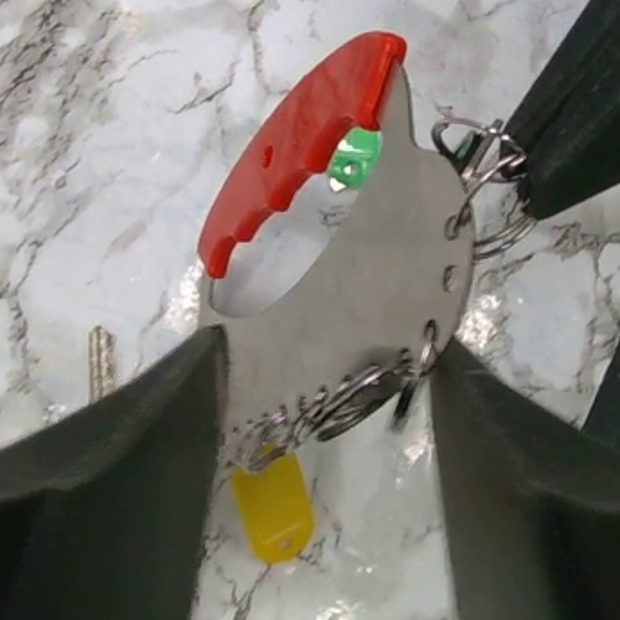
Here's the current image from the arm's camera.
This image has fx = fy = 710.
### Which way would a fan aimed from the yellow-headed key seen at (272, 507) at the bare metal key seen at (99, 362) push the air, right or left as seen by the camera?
Left

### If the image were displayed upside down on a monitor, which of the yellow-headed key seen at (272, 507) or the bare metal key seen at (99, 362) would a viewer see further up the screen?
The yellow-headed key

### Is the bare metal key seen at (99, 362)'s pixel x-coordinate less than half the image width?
Yes

